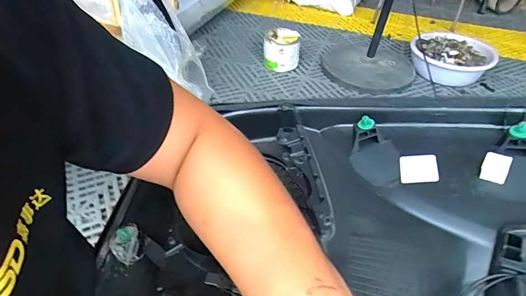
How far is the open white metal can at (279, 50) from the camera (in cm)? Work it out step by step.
Edge pixels: (281, 27), (281, 72)
Actual size ≈ 21.2 cm
Apparent size = 72 − 27 = 45 px
Focal length ≈ 360 px
Distance = focal length × actual size / apparent size = 360 × 21.2 / 45 = 169.6 cm
